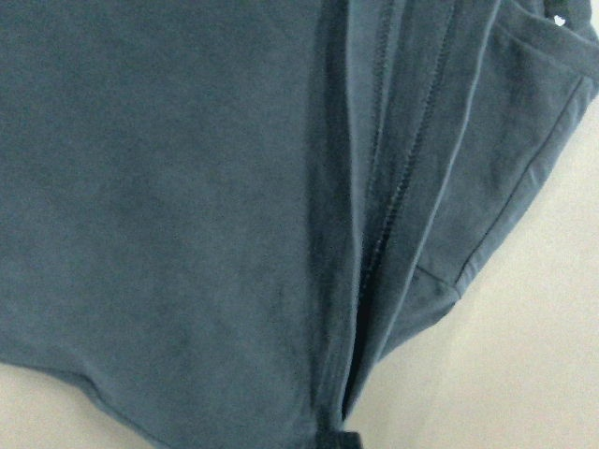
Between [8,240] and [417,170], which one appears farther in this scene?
[417,170]

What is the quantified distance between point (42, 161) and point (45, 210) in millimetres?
19

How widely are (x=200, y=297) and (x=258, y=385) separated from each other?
43mm

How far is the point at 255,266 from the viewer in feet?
0.605

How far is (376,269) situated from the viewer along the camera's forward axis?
0.605ft

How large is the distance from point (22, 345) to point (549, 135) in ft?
0.815

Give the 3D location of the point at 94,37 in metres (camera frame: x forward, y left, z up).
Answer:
(0.177, 0.085, 0.076)

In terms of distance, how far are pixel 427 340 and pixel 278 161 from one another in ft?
0.362

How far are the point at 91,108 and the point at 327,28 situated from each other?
0.107 metres

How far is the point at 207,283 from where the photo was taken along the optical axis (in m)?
0.180

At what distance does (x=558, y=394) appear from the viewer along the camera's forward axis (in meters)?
0.219

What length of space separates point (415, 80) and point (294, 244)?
9.3 cm

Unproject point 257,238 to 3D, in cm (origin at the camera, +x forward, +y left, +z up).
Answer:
(18.6, 1.8, -0.6)

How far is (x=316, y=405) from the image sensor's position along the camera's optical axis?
170 millimetres

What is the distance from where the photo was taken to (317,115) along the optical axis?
193 millimetres

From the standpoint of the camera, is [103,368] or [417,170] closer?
[103,368]

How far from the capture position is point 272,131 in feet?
0.622

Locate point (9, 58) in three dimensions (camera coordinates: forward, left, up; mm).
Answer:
(170, 115, 65)

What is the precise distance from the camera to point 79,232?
0.558 ft

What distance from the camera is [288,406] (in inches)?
6.82
